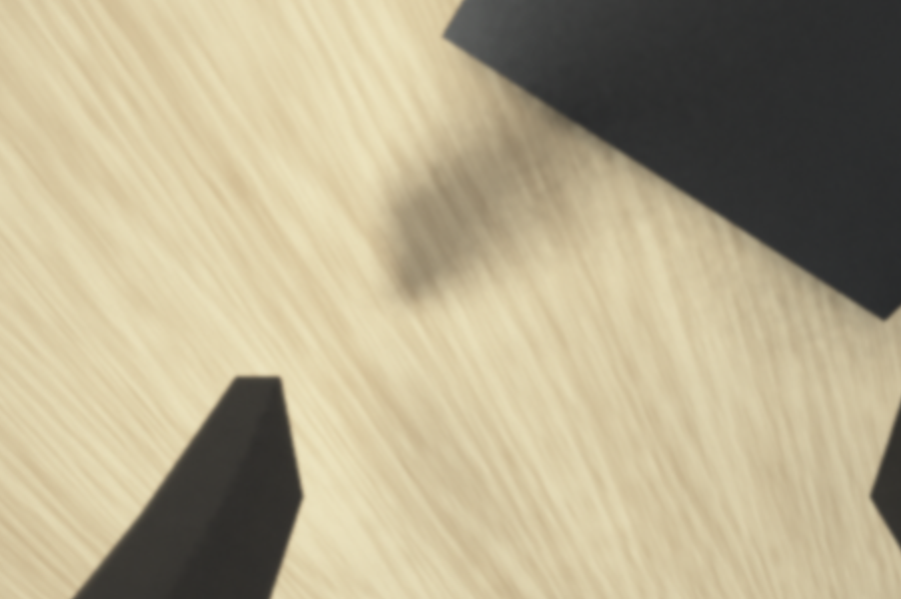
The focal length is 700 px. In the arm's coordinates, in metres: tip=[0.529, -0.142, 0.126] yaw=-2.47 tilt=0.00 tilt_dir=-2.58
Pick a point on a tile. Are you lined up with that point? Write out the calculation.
Tile: at (822, 52)
Spot straight below the gripper: (565, 289)
Offset right in the image ~ 0.032 m
Offset up in the image ~ 0.039 m
Image right, in the arm's axes = (cos(yaw), sin(yaw)) = (cos(-2.47), sin(-2.47)) = (-0.783, -0.622)
Image up, in the arm's axes = (-sin(yaw), cos(yaw)) = (0.622, -0.783)
Move = offset right * image right + offset up * image up = 0.032 * (-0.783, -0.622) + 0.039 * (0.622, -0.783) = (-0.001, -0.050) m
Goal = tip + move = (0.529, -0.142) + (-0.001, -0.050) = (0.528, -0.192) m
Distance to move = sqrt((-0.001)**2 + (-0.050)**2) = 0.050 m
Lined up (within 0.02 m)? 0.050 >= 0.02, so no
